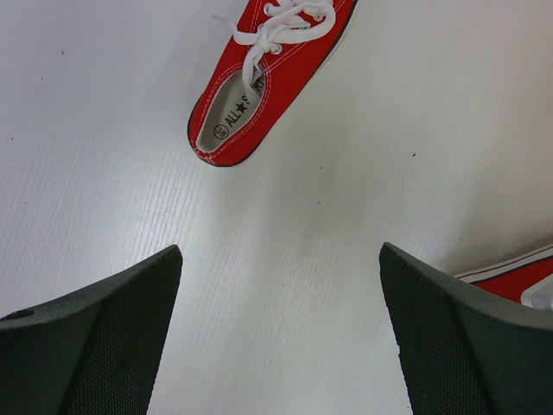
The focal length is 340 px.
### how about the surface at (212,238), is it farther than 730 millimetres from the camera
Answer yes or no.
no

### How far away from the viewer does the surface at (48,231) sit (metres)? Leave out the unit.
0.303

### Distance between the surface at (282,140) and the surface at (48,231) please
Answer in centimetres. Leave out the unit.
22.9

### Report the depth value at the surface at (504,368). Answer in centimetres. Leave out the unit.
6.4

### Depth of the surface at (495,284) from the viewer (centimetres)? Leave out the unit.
33.4

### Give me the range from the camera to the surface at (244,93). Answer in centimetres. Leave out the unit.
27.1

